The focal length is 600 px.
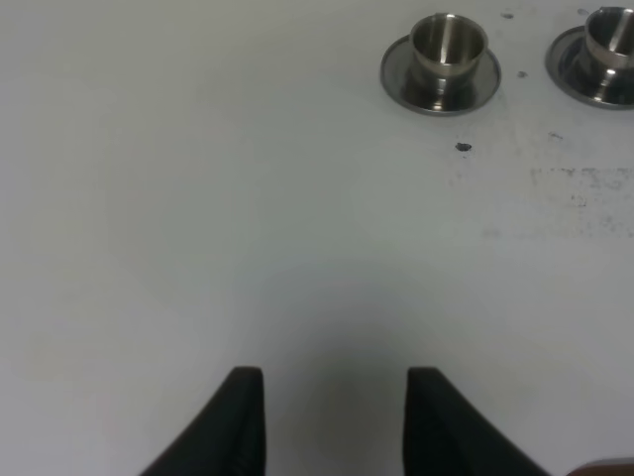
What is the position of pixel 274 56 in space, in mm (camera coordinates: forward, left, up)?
(466, 37, 143)

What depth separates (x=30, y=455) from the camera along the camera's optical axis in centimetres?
28.9

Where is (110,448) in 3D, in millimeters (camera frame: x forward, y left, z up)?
(292, 102, -99)

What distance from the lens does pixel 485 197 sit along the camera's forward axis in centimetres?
38.4

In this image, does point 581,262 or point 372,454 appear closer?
point 372,454

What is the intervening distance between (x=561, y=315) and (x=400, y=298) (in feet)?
0.290

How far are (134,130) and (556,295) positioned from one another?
29.3 centimetres

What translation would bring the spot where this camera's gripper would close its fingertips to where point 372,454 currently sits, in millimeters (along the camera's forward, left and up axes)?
(167, -21, -72)

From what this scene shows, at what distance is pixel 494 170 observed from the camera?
1.306ft

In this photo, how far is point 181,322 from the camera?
0.332m

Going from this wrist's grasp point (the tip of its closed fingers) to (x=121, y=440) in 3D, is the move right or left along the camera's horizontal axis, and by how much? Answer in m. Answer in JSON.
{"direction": "left", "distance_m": 0.101}

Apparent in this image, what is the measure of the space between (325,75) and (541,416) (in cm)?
28.1

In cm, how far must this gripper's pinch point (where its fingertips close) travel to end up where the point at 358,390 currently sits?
19.2

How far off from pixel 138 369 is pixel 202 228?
9.4 centimetres

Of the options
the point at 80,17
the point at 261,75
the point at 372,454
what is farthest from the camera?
the point at 80,17

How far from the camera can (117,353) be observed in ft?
1.052

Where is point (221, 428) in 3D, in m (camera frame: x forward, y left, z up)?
(0.093, 0.016, -0.029)

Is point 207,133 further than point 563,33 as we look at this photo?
No

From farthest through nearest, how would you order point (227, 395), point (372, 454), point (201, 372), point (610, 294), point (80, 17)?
point (80, 17), point (610, 294), point (201, 372), point (372, 454), point (227, 395)

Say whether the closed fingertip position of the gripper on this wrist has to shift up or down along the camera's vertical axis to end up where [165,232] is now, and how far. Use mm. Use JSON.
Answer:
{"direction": "up", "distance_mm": 36}

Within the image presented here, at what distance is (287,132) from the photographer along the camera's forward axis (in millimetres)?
418

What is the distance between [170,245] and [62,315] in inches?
2.77

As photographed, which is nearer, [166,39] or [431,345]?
[431,345]

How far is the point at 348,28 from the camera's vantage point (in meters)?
0.487

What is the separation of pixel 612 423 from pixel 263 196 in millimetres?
233

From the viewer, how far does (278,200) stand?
382mm

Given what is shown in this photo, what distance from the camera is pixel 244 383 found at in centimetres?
11.0
